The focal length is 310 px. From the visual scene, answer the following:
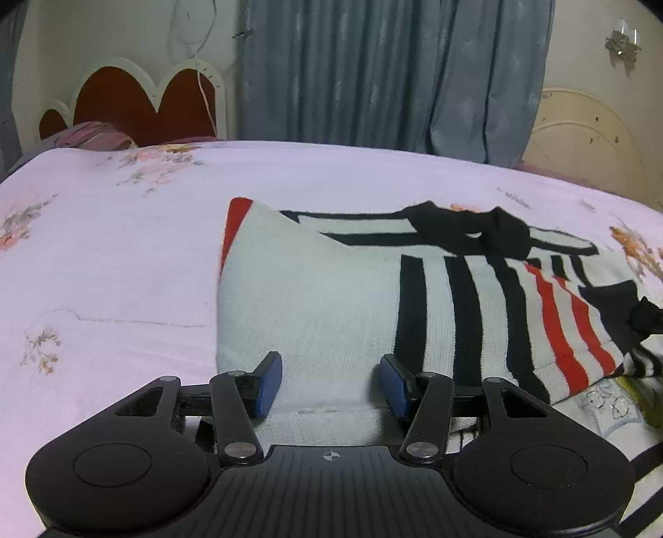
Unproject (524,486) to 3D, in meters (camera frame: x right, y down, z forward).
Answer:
(0.037, 0.039, 0.043)

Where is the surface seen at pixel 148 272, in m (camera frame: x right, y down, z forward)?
(-0.146, -0.011, 0.215)

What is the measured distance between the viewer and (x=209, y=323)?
0.606ft

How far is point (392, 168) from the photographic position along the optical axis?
422 mm

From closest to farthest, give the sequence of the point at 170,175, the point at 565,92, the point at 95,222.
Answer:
the point at 95,222
the point at 170,175
the point at 565,92

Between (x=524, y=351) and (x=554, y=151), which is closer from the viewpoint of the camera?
(x=524, y=351)

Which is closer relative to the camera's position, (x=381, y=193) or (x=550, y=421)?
(x=550, y=421)

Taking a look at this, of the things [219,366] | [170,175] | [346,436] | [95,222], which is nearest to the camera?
[346,436]

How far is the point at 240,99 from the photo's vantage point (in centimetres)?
129.3

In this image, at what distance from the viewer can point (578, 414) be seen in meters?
0.145

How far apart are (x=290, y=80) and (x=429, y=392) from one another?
5.007 feet

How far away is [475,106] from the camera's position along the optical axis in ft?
4.068

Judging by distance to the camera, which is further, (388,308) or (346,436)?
(388,308)

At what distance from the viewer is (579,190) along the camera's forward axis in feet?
1.670

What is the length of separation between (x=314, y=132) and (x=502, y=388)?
59.81 inches

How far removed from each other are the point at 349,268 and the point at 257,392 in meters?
0.135

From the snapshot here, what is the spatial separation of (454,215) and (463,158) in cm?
132.7

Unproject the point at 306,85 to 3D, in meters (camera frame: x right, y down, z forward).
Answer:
(-0.133, -0.944, 1.237)

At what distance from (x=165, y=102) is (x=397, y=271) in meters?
1.672

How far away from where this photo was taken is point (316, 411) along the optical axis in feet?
0.446

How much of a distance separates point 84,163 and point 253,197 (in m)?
0.381

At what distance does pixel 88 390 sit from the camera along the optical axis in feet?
0.444

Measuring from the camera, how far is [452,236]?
29.2cm
